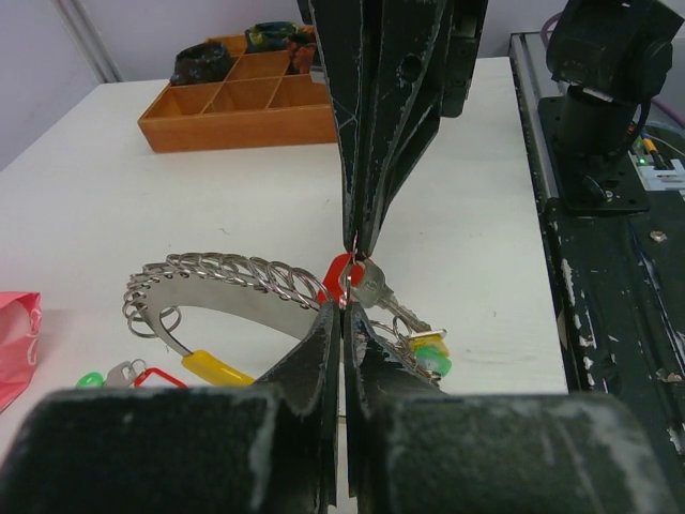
What depth does the camera see the point at (137,286) at? Round it. Answer in a sentence.
The distance between the lens and the point at (137,286) is 16 centimeters.
Which object has the greater depth, the point at (619,295) or the point at (43,126)? Answer in a sentence.
Between the point at (619,295) and the point at (43,126), the object deeper in the scene is the point at (43,126).
Given the point at (504,306) and the point at (178,284), return the one closer to the camera. Answer in a sentence.
Looking at the point at (504,306) and the point at (178,284), the camera sits closer to the point at (178,284).
what is distance of the point at (655,432) to the camera
Round it. Answer in a sentence.
The point at (655,432) lies at roughly 25 centimeters from the camera.
The point at (619,295) and the point at (43,126): distance? Round it. Answer in a sentence.
The vector from the point at (619,295) to the point at (43,126) has a length of 81 centimeters.
In this photo, does the point at (602,327) lie less than 66 centimeters from the point the shot was taken from? True or false?
true
Between the point at (178,284) and the point at (655,432), what's the distance? Round it. Answer in a sentence.
Measured point to point, the point at (178,284) and the point at (655,432) are 28 centimeters apart.
